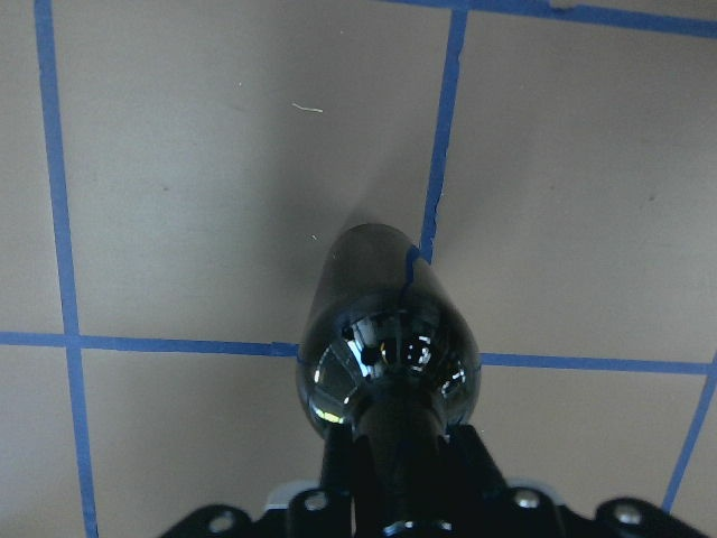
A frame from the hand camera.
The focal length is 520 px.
Prompt: I need to know if pixel (461,266) is closer than 90 centimetres to the camera.
Response: Yes

Prompt: How much distance separates the camera from pixel (521,183), in cm? Roughly is fine.
Response: 35

Prompt: What's the range from the camera to pixel (138,484), in cm? Roughly is fine.
Response: 41

Prompt: how far past pixel (687,146) is pixel (621,424), depth-wise
[cm] Roughly is fine.
Response: 7

Prompt: Camera-to-pixel (583,365) range, in cm? Roughly is fine.
Response: 40

Prompt: please estimate depth for pixel (634,353)
[cm] Roughly is fine.
Response: 40

Prompt: Estimate, in the real 3D scene, the distance from pixel (634,353) to pixel (521,183). [cm] Roughly is fine.
Response: 17

